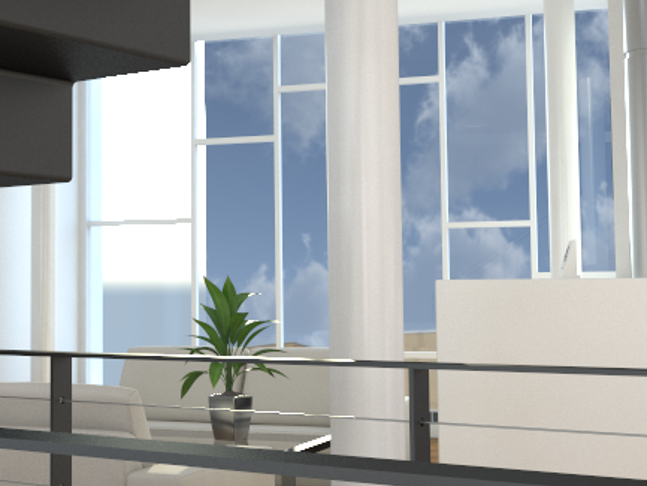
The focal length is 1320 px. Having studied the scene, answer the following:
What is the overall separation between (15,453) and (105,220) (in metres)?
4.91

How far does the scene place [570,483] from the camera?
0.69 m

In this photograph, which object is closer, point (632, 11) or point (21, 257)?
point (632, 11)

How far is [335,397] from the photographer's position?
8.76 feet

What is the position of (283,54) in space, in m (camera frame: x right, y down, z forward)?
(-0.25, -1.16, 8.13)

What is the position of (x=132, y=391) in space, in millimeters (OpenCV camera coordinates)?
(-515, 400, 3556)

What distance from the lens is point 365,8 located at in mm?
2665

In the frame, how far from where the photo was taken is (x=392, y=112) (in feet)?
8.80

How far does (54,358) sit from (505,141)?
227 inches

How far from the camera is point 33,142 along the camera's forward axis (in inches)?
81.9

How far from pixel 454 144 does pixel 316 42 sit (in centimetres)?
106

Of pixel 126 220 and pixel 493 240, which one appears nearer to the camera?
pixel 493 240

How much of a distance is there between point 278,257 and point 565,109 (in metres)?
2.16

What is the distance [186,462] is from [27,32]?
1.08m

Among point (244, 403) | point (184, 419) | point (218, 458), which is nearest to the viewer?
point (218, 458)

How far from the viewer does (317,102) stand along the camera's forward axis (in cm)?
806

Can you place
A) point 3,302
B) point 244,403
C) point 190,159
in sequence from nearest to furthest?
point 244,403 → point 3,302 → point 190,159

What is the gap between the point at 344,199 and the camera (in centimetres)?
266

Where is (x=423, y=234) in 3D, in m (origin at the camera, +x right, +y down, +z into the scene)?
(0.58, -0.05, 7.86)

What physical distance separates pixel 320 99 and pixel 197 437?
354 centimetres

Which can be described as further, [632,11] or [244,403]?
[244,403]

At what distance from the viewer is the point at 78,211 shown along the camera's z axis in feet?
27.5

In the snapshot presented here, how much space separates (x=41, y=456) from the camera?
11.6 ft
